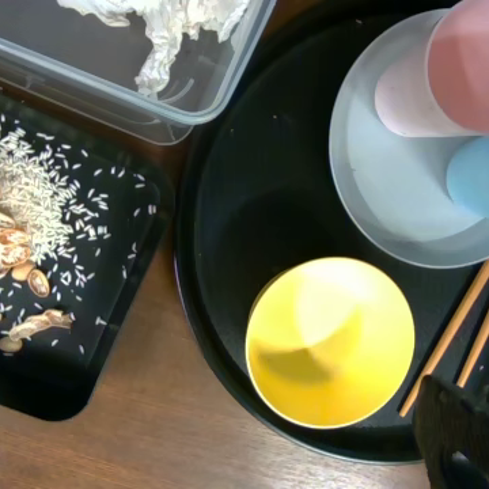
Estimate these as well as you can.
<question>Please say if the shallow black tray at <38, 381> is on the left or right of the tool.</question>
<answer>left</answer>
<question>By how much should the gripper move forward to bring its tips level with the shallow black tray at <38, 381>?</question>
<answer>17.6 cm</answer>
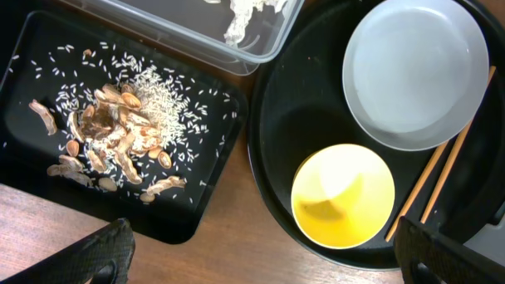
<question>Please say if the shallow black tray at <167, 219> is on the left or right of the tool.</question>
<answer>left</answer>
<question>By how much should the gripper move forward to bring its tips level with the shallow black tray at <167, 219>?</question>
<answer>17.6 cm</answer>
